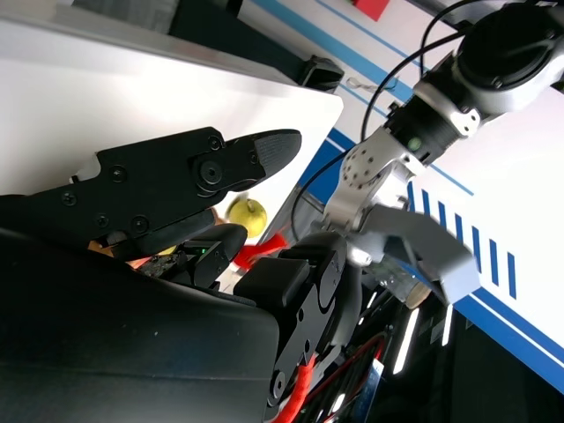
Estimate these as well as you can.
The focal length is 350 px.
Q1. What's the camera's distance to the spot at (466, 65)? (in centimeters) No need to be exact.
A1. Estimated at 29cm.

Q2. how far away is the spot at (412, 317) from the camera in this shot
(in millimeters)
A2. Roughly 4214mm.

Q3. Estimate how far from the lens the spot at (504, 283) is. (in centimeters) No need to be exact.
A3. Depth: 105cm.

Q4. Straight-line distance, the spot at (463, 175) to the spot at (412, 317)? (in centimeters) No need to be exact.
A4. About 359cm apart.

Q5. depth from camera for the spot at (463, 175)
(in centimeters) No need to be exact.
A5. About 106cm.

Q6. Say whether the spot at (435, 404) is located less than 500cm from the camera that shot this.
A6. Yep.

